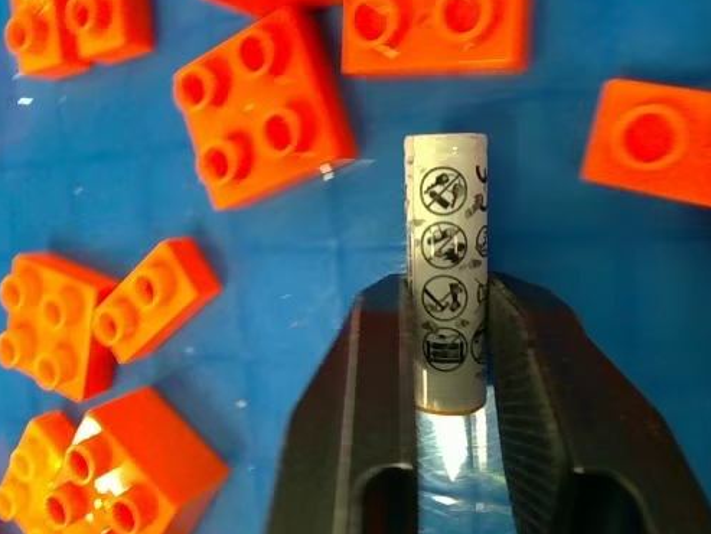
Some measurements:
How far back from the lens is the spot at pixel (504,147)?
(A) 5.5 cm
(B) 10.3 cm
B
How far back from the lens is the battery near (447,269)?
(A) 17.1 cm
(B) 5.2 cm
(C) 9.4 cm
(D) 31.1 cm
C
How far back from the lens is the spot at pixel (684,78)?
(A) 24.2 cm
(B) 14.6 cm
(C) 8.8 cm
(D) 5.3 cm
C
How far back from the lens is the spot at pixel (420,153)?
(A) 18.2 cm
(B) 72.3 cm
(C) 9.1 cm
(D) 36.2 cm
C
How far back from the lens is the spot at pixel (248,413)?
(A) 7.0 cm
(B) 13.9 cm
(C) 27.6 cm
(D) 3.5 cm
B
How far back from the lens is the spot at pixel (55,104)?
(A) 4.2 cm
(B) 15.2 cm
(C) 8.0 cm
B
